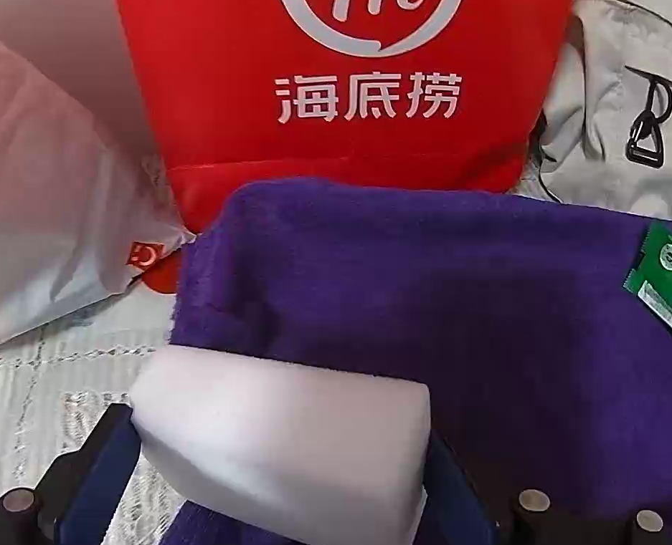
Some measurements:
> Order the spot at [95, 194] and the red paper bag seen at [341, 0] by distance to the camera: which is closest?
The red paper bag seen at [341, 0]
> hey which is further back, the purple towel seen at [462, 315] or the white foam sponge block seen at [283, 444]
The purple towel
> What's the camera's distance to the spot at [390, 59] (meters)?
Approximately 0.195 meters
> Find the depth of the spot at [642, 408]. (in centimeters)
Approximately 20.3 centimeters
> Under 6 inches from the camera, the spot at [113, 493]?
Yes
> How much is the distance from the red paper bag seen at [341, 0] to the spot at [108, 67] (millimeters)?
Approximately 180 millimeters
